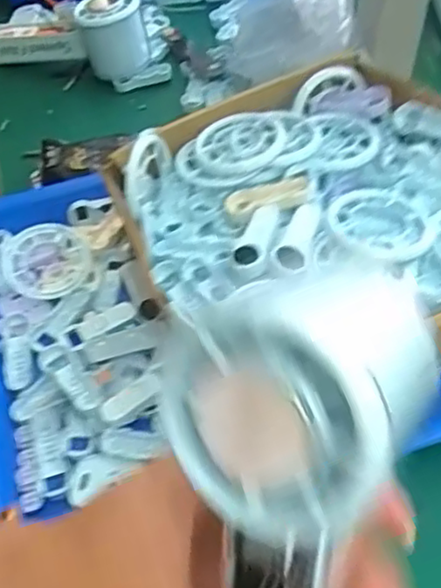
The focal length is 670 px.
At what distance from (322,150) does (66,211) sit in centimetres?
18.5

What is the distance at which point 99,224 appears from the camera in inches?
18.45

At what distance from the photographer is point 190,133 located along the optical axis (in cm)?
42.4

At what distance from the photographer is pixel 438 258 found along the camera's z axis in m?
0.368

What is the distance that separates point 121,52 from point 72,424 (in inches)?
12.61

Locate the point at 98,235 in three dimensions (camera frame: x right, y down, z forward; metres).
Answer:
(-0.085, -0.041, 0.461)

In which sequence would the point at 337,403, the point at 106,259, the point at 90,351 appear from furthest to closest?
the point at 106,259 → the point at 90,351 → the point at 337,403

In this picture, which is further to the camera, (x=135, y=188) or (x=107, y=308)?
(x=107, y=308)

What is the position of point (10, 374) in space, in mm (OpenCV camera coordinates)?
(-127, 48, 402)

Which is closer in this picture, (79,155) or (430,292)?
(430,292)

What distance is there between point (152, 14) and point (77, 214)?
0.259 metres

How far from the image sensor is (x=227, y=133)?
16.53 inches

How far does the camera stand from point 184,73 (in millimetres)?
582

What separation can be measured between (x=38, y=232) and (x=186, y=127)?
0.127 meters

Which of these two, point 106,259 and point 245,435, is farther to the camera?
point 106,259

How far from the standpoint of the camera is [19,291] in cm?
43.9

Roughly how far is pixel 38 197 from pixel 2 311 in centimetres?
8.7

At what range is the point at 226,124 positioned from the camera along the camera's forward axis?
0.423 m

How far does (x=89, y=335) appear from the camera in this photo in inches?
16.39

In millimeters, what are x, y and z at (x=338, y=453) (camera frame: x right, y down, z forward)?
(25, 34, 150)

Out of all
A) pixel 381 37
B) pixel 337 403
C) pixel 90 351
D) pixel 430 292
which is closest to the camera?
pixel 337 403

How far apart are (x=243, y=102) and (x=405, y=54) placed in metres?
0.170

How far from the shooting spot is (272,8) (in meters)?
0.504
